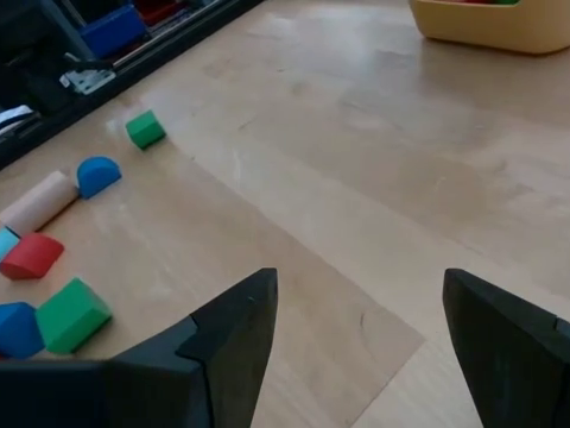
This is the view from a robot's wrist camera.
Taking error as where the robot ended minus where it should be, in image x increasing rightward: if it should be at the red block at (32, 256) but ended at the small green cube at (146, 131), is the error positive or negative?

Positive.

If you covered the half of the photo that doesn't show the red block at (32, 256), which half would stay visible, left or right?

Left.

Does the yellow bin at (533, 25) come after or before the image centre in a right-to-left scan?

Before.

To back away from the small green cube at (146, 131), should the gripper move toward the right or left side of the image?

Right.

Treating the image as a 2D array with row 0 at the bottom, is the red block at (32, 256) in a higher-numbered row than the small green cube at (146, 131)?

No.

